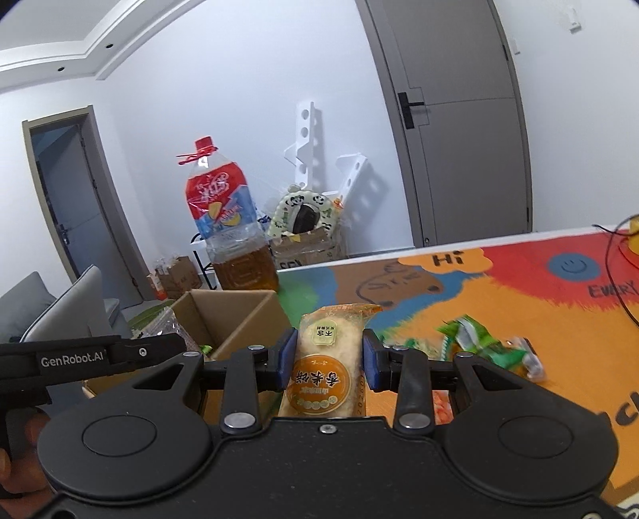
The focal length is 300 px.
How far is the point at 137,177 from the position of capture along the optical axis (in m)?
2.249

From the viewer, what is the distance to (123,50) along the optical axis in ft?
5.238

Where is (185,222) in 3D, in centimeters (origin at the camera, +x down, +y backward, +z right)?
(-35.2, -234.8, -122.2)

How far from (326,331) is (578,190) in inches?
59.05

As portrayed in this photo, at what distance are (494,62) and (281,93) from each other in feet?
4.526

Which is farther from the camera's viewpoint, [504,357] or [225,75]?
[225,75]

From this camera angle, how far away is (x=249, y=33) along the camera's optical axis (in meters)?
1.524

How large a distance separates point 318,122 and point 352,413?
6.245 feet

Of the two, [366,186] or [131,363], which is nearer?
[131,363]

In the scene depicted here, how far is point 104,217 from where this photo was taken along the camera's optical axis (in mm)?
2232

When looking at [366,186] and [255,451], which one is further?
[366,186]

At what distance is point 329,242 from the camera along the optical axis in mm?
1775

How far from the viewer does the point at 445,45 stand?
134.0cm

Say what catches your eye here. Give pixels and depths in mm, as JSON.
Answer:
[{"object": "yellow-orange rice-cracker packet", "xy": [326, 359], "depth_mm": 119}]

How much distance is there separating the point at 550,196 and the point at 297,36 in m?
1.819

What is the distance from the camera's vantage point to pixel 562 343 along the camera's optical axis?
0.242 metres

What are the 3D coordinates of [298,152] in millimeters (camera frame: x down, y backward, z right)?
(-665, -1698, -175)

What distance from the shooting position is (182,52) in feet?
5.396
